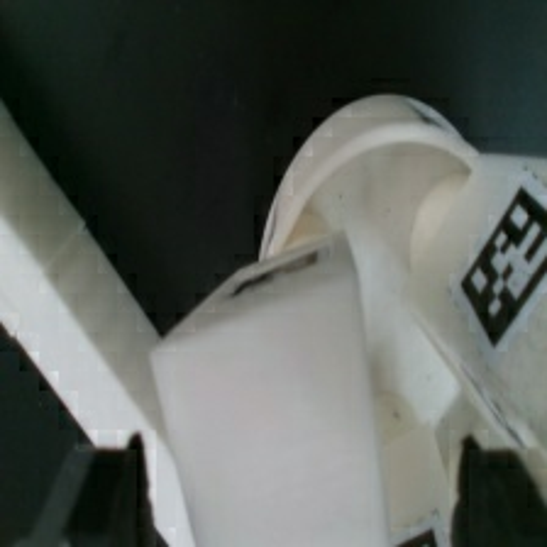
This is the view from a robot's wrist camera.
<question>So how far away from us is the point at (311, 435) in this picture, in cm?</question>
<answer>6.3</answer>
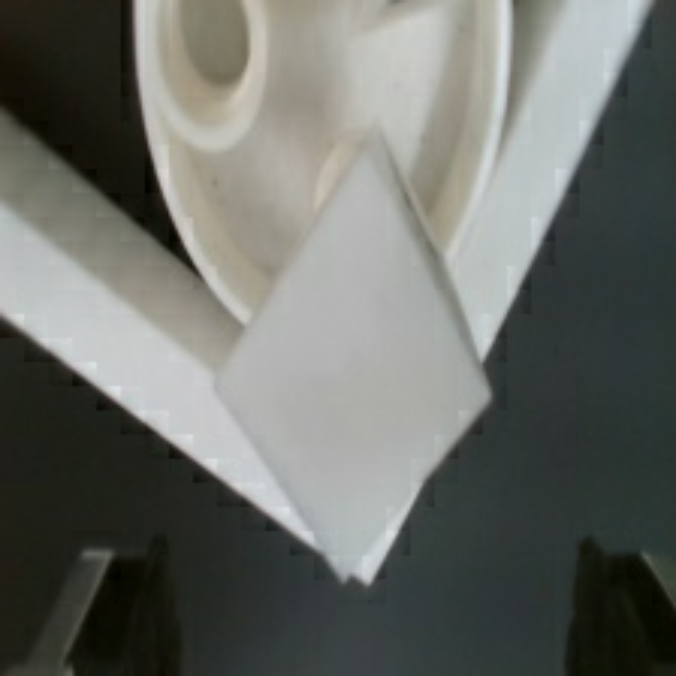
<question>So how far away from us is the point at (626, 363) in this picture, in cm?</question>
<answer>19.7</answer>
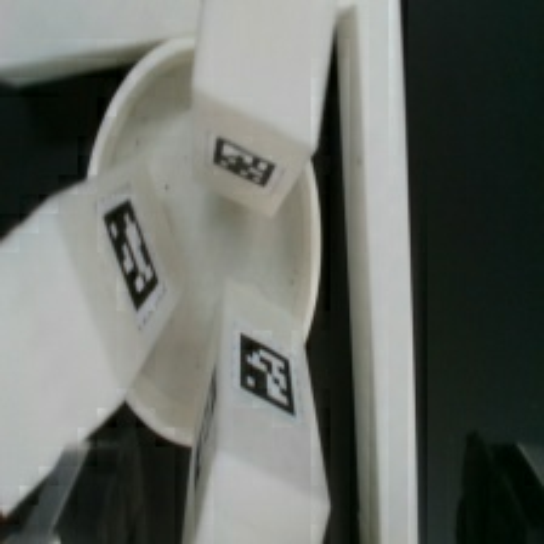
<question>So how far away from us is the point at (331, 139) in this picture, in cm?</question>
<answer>19.9</answer>
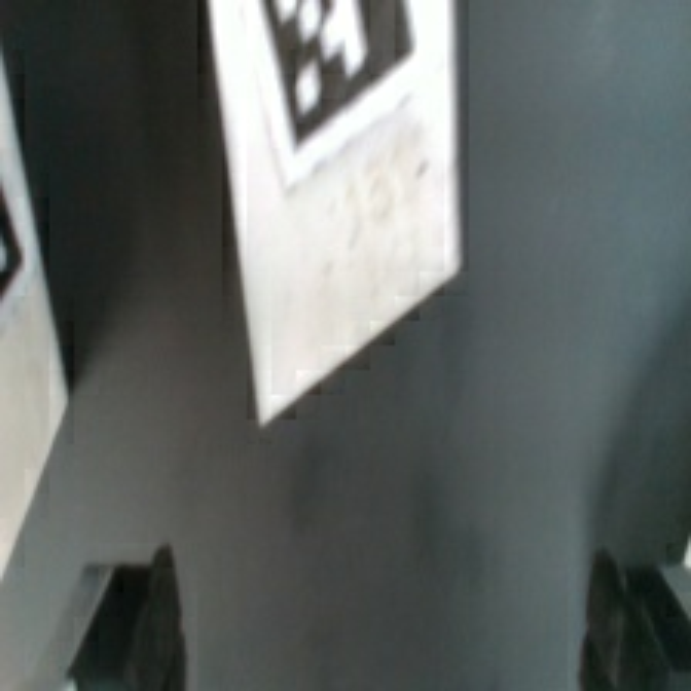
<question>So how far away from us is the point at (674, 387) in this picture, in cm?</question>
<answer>12.2</answer>
